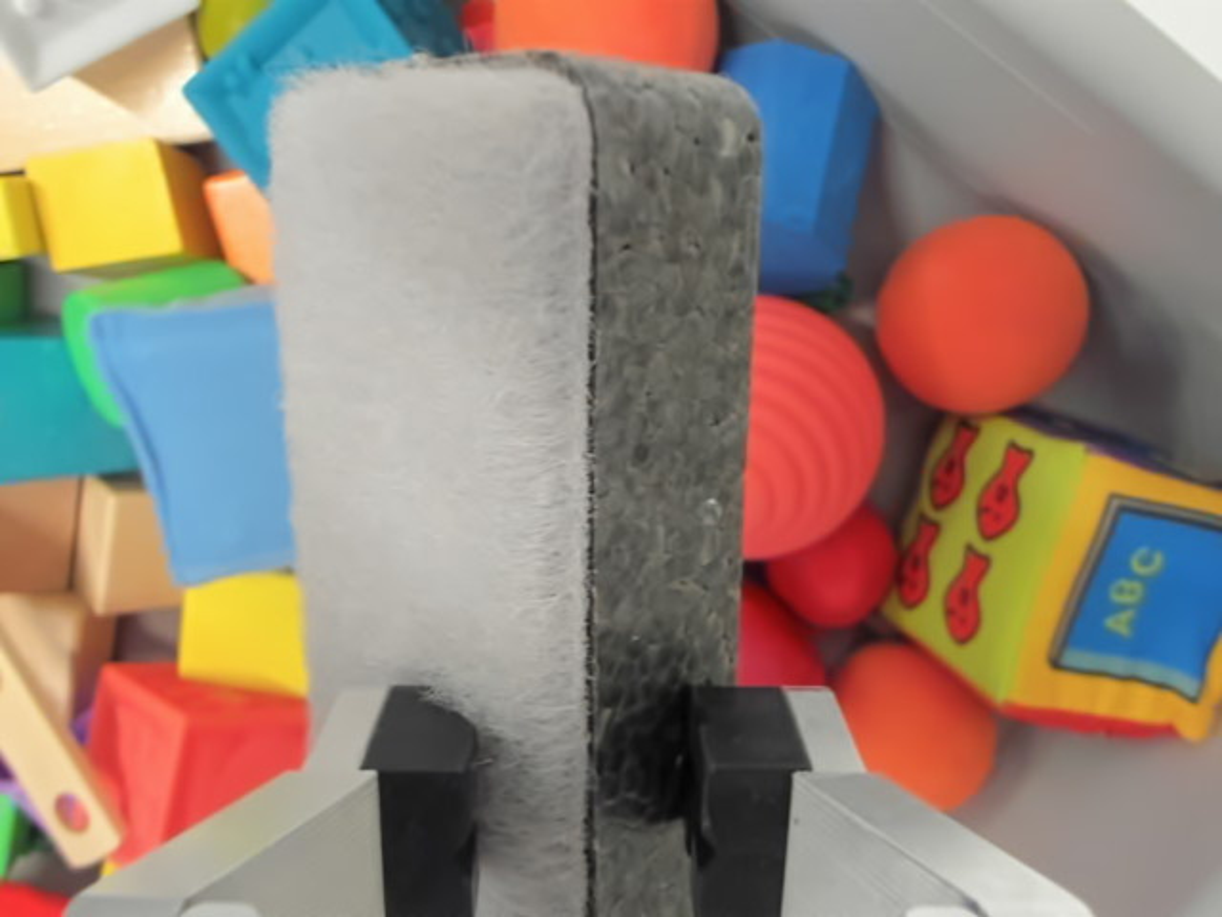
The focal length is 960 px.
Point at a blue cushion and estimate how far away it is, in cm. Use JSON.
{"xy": [193, 373], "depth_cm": 26.3}
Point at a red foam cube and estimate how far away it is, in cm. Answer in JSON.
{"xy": [180, 749], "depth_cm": 29.2}
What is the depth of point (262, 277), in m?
0.302
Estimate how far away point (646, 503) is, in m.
0.129
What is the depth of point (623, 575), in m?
0.128
